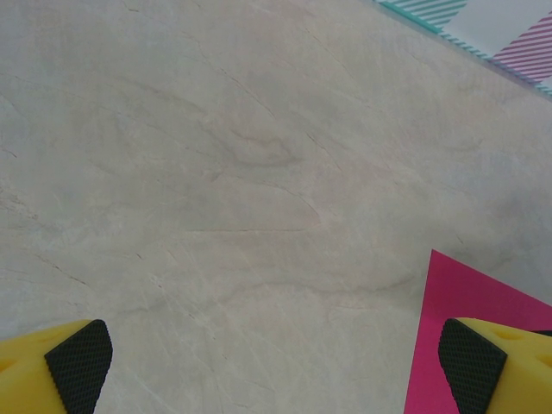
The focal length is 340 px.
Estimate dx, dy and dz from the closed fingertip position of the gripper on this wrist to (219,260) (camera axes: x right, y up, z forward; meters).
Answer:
(-0.042, -0.007, 0.180)

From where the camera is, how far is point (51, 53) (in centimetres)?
27.8

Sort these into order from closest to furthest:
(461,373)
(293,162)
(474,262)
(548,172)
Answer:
(461,373), (293,162), (474,262), (548,172)

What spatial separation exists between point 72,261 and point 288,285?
0.164 meters

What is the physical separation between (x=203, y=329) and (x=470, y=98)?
0.412m

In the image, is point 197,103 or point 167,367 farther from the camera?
point 197,103

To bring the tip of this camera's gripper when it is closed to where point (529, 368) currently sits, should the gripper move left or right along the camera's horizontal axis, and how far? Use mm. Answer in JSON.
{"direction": "right", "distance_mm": 48}

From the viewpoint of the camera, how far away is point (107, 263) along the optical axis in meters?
0.247

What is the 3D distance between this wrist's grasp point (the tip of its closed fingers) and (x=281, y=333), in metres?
0.190

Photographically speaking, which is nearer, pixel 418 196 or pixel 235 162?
pixel 235 162

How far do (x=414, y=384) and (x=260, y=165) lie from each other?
235mm

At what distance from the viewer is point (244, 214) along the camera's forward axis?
289 mm

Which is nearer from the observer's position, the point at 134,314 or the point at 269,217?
the point at 134,314

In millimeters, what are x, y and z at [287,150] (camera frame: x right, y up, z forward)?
(16, 54, 319)

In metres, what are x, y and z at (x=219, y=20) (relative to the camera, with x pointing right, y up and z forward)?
(-0.052, 0.189, 0.338)

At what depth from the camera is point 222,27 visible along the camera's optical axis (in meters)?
0.337

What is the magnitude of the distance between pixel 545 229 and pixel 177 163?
16.59 inches

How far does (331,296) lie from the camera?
0.957ft

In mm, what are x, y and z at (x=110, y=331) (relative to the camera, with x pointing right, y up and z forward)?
(-113, -87, 236)

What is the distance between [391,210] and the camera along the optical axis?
1.101 feet

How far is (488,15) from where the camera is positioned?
41.7 cm

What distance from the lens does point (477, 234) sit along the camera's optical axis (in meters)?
0.361

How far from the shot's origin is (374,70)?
1.257 feet

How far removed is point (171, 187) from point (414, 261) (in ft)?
0.777

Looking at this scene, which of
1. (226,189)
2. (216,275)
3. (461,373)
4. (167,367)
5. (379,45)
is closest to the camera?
(461,373)

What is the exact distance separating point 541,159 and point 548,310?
0.191 meters

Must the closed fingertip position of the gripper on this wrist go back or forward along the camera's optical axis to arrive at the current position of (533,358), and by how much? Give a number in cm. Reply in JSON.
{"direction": "back", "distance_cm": 2.5}
